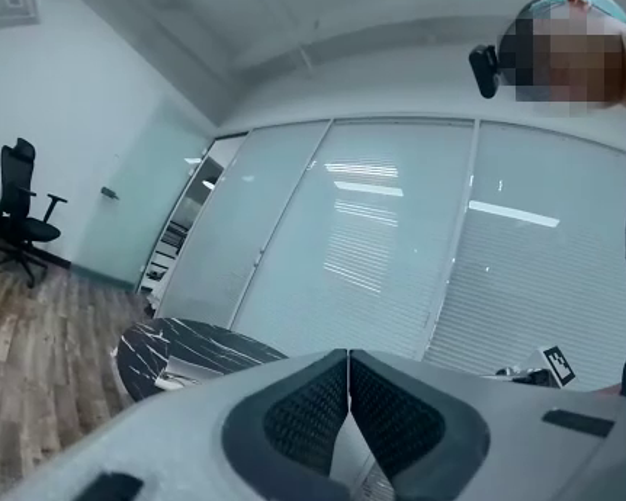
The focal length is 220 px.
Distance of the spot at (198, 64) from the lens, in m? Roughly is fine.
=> around 2.35 m
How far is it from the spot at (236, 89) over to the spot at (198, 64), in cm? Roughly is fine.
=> around 69 cm
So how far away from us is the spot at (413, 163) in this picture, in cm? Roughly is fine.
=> around 115 cm
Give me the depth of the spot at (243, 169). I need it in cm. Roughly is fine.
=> around 205 cm
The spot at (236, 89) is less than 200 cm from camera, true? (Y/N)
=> N
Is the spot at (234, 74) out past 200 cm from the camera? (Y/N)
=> Y
